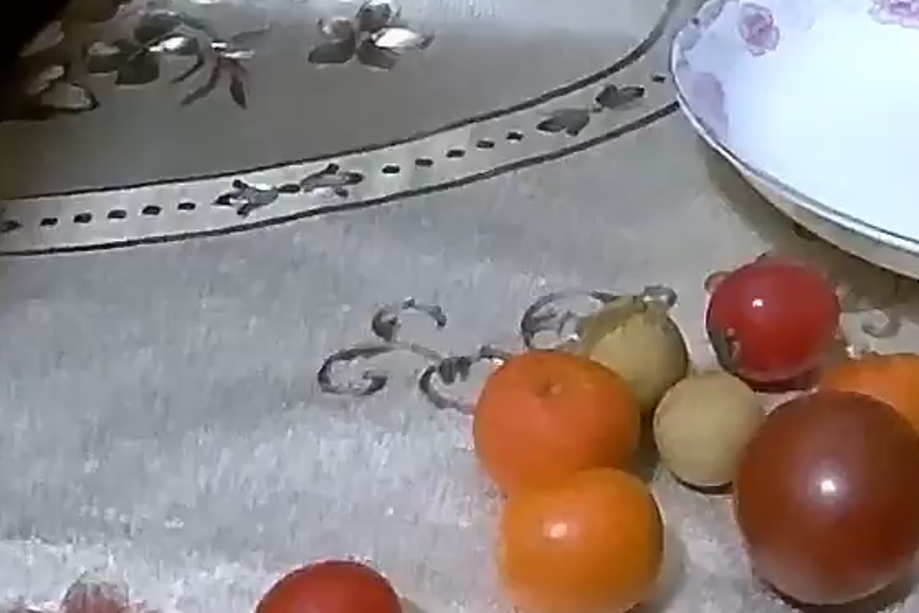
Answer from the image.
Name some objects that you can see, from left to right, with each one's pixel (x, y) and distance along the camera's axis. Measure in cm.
1. small orange fruit: [541, 418], 24.8 cm
2. green-brown round fruit: [637, 339], 26.8 cm
3. green-brown round fruit: [703, 425], 25.6 cm
4. dark red tomato: [771, 321], 27.4 cm

